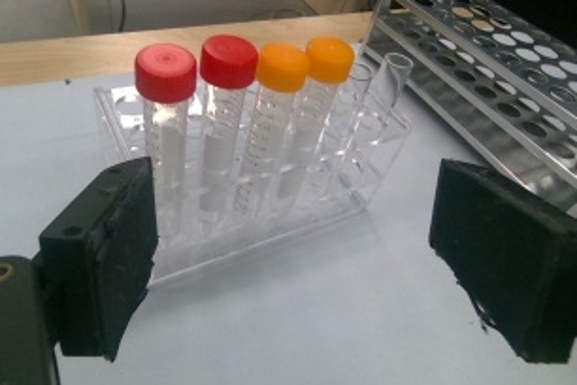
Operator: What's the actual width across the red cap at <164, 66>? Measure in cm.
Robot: 1.9 centimetres
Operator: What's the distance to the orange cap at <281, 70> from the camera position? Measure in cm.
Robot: 15.8 centimetres
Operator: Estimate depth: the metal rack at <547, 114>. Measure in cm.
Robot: 29.2 centimetres
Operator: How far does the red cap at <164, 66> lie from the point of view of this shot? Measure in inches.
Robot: 5.3 inches
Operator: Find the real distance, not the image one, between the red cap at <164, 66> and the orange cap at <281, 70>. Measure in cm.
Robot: 4.6 centimetres
